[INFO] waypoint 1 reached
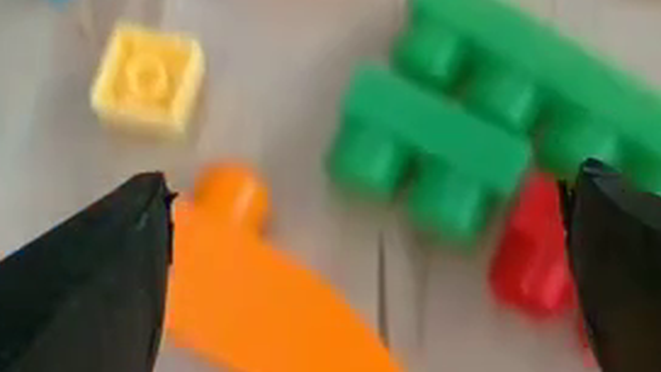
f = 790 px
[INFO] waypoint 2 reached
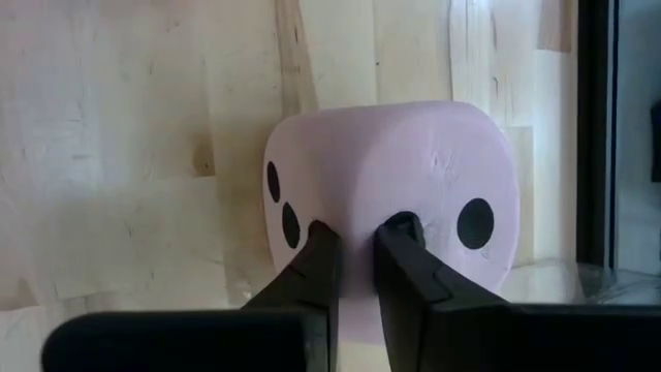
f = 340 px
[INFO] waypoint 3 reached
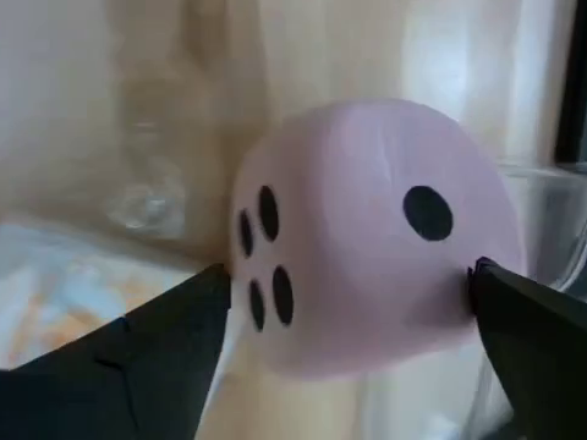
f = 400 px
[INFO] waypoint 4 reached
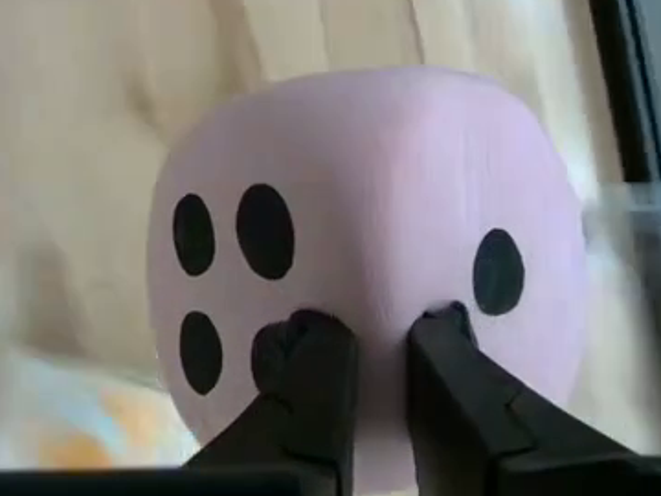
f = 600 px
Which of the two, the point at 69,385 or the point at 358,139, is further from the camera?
the point at 69,385

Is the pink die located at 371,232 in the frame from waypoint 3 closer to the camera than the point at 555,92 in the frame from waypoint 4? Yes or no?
yes

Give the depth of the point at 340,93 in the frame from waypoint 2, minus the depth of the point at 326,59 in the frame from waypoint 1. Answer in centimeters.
-15 cm

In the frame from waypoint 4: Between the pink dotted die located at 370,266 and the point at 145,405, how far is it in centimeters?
17 cm

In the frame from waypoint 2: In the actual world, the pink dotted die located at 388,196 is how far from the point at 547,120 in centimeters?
18 cm

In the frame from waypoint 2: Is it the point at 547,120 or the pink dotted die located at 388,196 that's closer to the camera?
the pink dotted die located at 388,196

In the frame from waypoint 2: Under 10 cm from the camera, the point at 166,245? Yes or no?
no

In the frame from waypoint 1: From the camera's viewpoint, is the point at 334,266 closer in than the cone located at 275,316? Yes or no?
no

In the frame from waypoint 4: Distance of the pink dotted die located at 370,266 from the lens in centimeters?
10 cm

